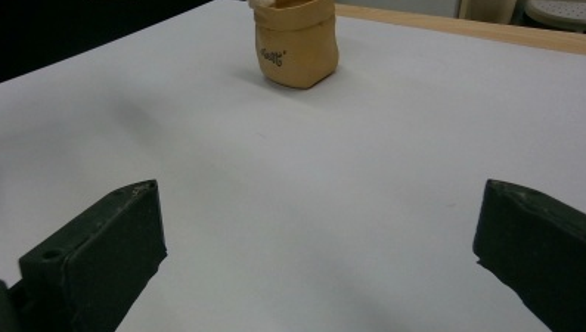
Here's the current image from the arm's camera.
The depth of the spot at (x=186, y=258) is 188 millimetres.
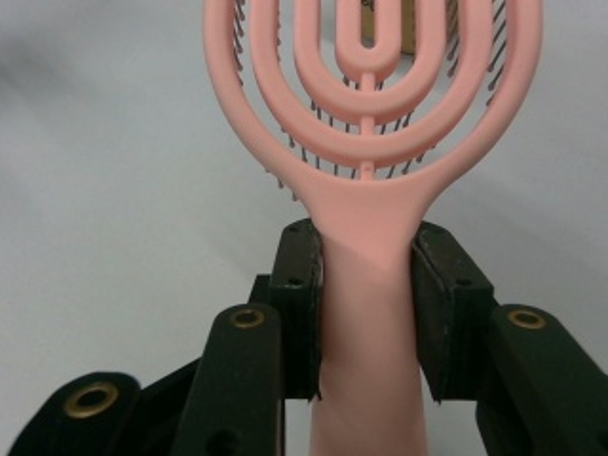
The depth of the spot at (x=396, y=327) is 82 millimetres.
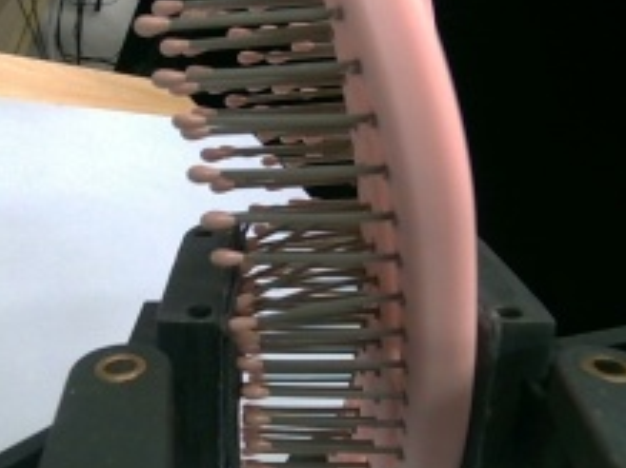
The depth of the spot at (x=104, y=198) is 372 millimetres.
